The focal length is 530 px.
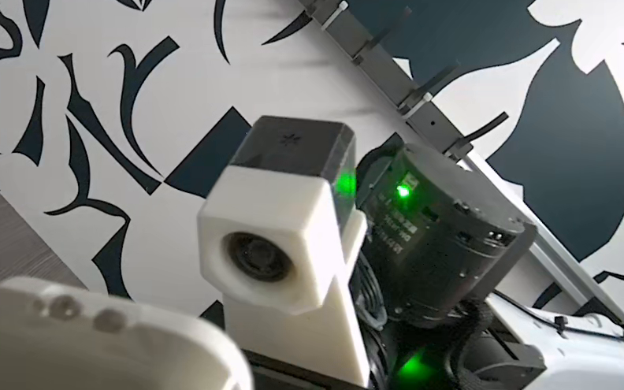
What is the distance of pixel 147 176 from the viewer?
0.699 m

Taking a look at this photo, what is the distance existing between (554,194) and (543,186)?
0.051ft

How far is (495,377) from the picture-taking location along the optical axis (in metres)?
0.298

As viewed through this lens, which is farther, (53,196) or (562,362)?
(53,196)

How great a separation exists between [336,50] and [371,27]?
0.045 metres

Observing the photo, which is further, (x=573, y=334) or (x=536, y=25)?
(x=536, y=25)

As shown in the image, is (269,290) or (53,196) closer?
(269,290)

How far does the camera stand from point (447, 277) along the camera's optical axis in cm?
22.7

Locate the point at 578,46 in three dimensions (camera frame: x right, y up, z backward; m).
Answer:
(0.276, 0.149, -0.694)

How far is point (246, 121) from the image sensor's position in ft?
2.274

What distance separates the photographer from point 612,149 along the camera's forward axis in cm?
71.4

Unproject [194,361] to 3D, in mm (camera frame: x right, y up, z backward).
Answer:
(-15, -20, -66)

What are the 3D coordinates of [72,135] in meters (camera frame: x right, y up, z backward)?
(-0.332, 0.079, -0.683)

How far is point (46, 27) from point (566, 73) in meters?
0.632

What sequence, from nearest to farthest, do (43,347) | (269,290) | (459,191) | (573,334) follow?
(43,347) → (269,290) → (459,191) → (573,334)

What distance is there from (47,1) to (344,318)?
670mm

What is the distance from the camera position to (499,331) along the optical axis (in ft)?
1.085

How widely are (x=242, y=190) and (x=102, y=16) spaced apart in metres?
0.624

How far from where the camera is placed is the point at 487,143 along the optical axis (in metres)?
0.706

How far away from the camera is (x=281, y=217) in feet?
0.436

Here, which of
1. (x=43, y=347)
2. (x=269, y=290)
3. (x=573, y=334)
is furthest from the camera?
(x=573, y=334)

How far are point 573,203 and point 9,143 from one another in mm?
725

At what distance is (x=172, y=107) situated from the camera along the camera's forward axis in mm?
685
